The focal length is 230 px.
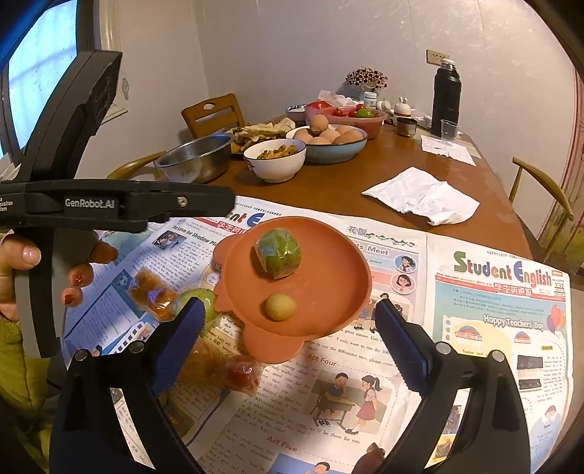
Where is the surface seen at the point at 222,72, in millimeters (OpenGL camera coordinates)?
(-418, 1047, -1061)

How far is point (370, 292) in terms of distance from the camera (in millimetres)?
176

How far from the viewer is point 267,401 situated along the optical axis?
14.0cm

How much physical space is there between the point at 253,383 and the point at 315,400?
0.049 metres

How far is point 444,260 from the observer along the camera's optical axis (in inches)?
8.61

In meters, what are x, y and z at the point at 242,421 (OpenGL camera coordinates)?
(-0.036, -0.139, -0.128)

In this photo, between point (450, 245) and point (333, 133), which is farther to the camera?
point (333, 133)

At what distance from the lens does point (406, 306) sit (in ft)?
0.621

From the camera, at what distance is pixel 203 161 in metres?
0.387

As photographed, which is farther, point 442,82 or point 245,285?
point 442,82

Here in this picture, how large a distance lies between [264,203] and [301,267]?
13.7 cm

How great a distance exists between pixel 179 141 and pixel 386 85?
116.8 cm

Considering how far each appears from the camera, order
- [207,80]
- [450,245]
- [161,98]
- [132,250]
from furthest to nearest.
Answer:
1. [207,80]
2. [161,98]
3. [132,250]
4. [450,245]

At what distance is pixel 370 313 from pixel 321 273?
2.60 inches

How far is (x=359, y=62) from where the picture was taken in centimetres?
79.0

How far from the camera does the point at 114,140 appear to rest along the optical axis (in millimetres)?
762

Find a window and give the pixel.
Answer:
(39, 69)

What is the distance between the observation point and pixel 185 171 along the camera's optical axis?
38.9 cm
